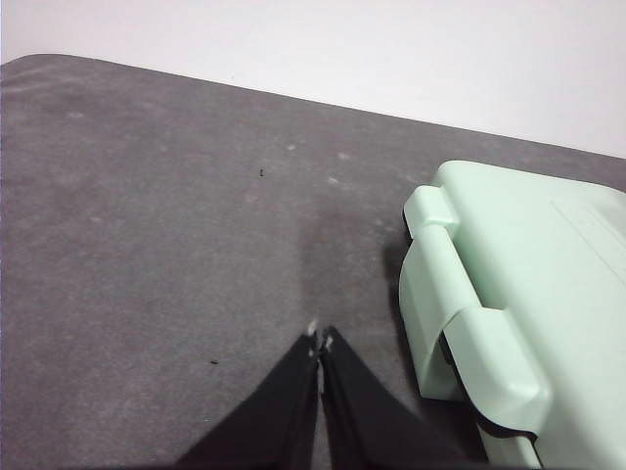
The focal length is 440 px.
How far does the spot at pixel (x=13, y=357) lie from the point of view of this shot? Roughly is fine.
That's 230 mm.
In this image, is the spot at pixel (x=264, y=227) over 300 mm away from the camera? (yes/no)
yes
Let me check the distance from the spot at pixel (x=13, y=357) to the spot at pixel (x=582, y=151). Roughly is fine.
It comes to 809 mm.
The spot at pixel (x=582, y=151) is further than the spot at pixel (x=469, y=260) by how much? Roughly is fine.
Something like 485 mm.
